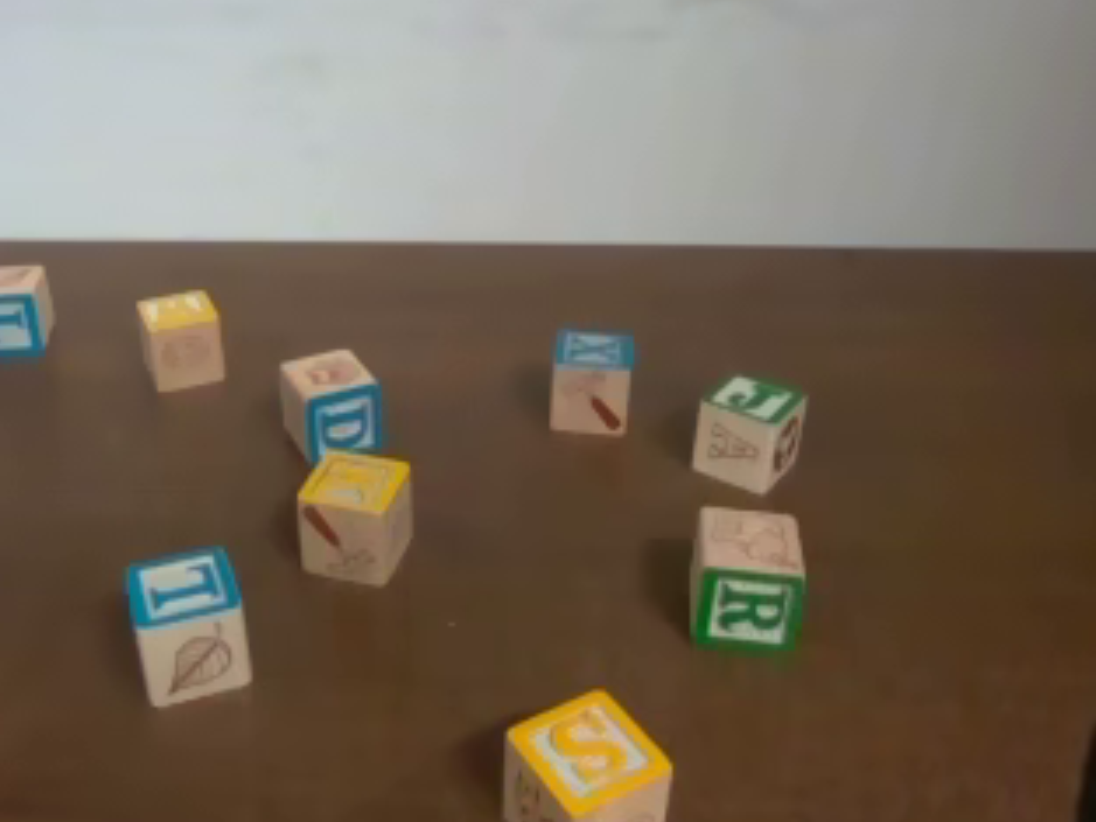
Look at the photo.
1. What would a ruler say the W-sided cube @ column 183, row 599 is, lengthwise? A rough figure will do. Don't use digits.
Forty-one millimetres.
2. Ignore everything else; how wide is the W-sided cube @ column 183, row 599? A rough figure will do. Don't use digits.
Twenty-eight millimetres.
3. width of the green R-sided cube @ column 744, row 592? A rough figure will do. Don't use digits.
Thirty-two millimetres.
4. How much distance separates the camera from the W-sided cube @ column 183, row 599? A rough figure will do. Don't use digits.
Three hundred twenty millimetres.
